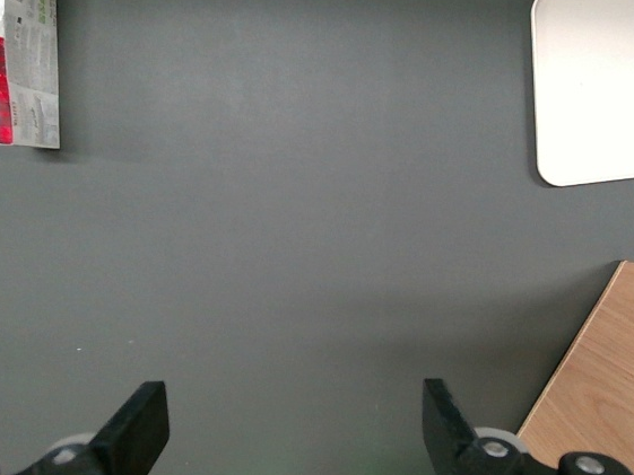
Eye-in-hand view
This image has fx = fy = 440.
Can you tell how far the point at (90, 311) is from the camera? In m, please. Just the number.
0.662
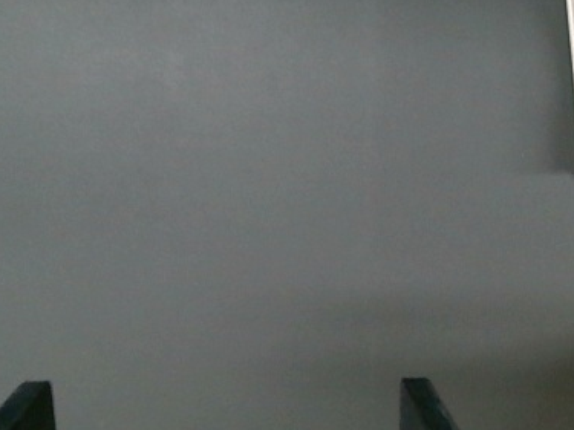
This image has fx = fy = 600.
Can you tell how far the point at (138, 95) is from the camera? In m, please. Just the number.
0.617
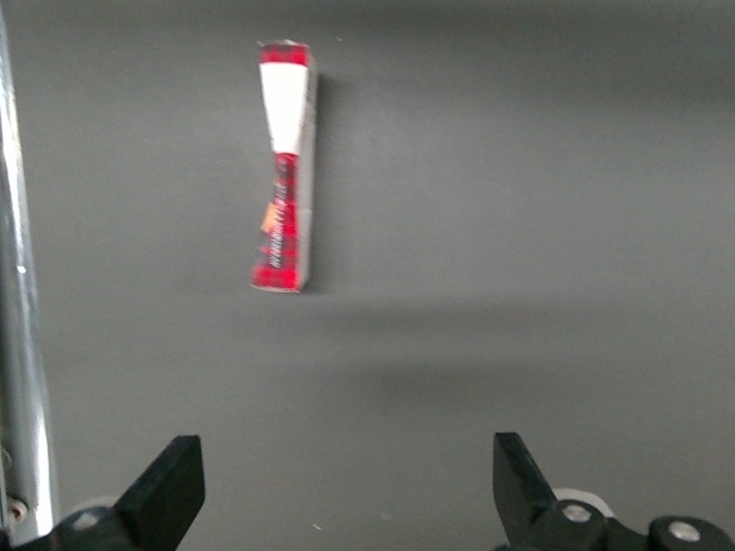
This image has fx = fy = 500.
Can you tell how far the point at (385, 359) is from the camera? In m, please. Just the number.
0.561
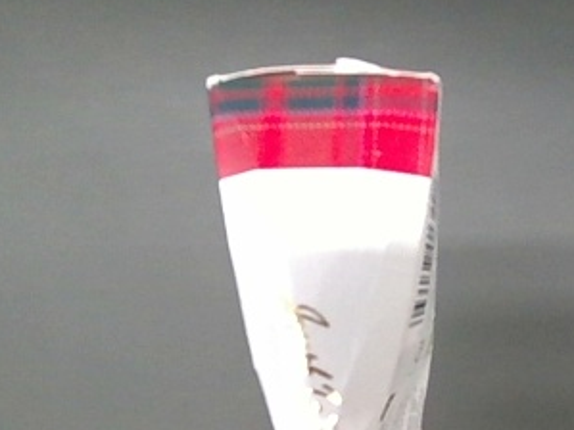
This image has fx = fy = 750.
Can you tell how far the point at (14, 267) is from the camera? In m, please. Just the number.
0.581
